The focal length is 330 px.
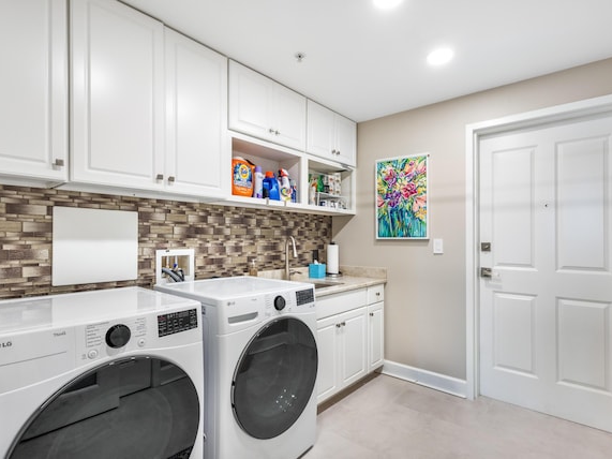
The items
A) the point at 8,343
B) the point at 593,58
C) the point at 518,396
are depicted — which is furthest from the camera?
the point at 518,396

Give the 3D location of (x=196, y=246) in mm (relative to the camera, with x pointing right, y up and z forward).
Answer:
(-724, -110, 2222)

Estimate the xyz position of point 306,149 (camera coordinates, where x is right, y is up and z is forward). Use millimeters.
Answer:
(2, 618, 2567)

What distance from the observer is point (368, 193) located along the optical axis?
10.1ft

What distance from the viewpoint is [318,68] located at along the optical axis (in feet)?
7.10

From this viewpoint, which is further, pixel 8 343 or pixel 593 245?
pixel 593 245

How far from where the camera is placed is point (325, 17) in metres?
1.67

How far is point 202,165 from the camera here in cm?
190

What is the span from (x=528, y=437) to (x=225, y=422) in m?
1.86

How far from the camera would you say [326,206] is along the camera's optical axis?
9.61 ft

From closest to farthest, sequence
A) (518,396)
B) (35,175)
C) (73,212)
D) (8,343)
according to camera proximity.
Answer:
(8,343)
(35,175)
(73,212)
(518,396)

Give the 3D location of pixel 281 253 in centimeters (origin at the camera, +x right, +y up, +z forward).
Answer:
(-21, -21, 284)

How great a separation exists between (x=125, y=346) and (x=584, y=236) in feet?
8.71

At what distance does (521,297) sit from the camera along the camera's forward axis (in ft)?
7.80

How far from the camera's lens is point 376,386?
270 cm

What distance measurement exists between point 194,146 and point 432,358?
7.81ft

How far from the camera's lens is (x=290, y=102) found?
2.44 meters

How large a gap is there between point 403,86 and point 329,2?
103 cm

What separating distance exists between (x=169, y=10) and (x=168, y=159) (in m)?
0.72

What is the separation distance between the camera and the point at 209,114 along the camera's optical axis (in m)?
1.93

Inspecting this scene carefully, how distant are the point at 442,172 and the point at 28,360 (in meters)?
2.66

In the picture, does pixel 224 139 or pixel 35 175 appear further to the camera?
pixel 224 139
